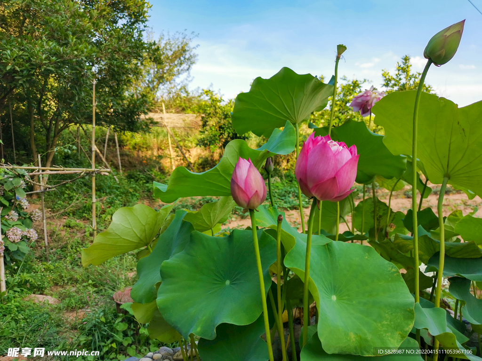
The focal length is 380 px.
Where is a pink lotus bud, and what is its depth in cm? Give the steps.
Pixel: (326, 168)
Edges: (313, 133), (335, 201)
Span in pixels = √((335 - 313)² + (201 - 133)²) = 71 px
Real span ≈ 11.3 cm
Depth = focal length × real span / span in pixels = 380 × 11.3 / 71 = 60.5 cm
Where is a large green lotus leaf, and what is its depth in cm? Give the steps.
Pixel: (223, 168)
Edges: (158, 197), (294, 135)
Span in pixels = √((294 - 158)² + (197 - 135)²) = 149 px
Real span ≈ 30.8 cm
Depth = focal length × real span / span in pixels = 380 × 30.8 / 149 = 78.6 cm
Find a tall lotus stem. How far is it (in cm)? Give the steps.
Pixel: (414, 188)
Edges: (419, 345), (428, 61)
Span in pixels = √((428 - 419)² + (345 - 61)²) = 284 px
Real span ≈ 51.4 cm
Depth = focal length × real span / span in pixels = 380 × 51.4 / 284 = 68.8 cm
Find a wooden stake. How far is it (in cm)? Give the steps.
Pixel: (93, 161)
Edges: (94, 79), (94, 238)
Span in pixels = 238 - 79 = 159 px
Real span ≈ 125.5 cm
Depth = focal length × real span / span in pixels = 380 × 125.5 / 159 = 299.9 cm
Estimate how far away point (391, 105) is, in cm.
80.9
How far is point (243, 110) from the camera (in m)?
1.16
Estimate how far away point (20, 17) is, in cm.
398.5
